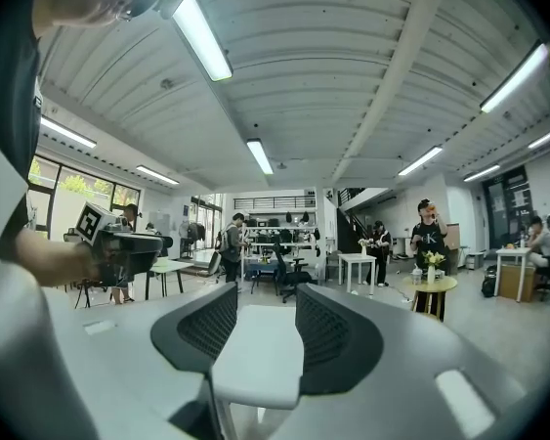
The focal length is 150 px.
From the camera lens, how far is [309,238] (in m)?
3.87

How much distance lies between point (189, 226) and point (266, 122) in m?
5.03

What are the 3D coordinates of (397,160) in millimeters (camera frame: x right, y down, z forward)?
(2663, -1242, 2577)

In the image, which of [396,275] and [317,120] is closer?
[317,120]

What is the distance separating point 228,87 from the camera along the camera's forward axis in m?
1.27

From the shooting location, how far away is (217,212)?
218.19 inches

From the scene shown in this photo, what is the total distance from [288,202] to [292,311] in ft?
14.65

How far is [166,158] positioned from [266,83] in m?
2.65

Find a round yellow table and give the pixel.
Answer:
[430,284]

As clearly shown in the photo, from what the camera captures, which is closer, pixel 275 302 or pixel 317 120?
pixel 317 120

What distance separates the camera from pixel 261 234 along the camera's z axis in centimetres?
392.5

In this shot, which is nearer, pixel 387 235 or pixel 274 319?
pixel 274 319

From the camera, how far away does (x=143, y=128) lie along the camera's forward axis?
5.206 feet

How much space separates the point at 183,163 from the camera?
9.653 feet

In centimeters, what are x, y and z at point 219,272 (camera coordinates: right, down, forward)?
(-171.0, 163.7, 431.0)

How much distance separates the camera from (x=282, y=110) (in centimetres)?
171.3

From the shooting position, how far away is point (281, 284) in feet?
8.61

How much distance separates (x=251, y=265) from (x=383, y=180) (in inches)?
170.70
